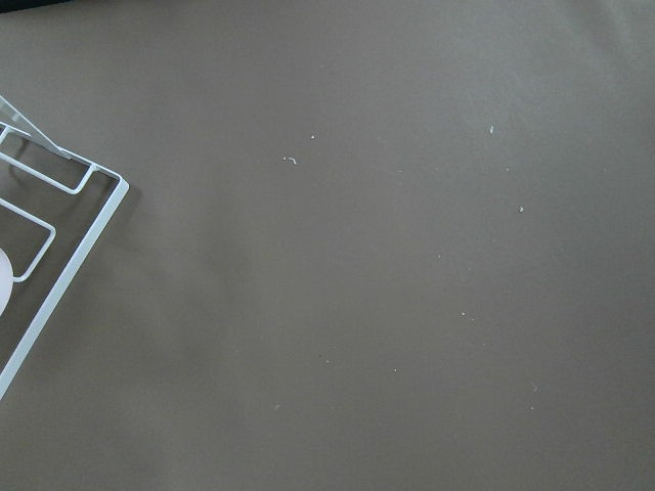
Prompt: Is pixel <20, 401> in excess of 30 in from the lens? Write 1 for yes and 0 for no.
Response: 0

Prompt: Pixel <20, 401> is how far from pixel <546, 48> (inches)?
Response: around 19.5 in

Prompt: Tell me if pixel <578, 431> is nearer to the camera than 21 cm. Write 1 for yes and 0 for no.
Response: 0

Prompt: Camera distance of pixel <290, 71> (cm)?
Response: around 40.1 cm

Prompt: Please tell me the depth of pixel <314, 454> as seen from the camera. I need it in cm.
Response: around 32.1 cm

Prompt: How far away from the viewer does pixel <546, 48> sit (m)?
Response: around 0.413 m

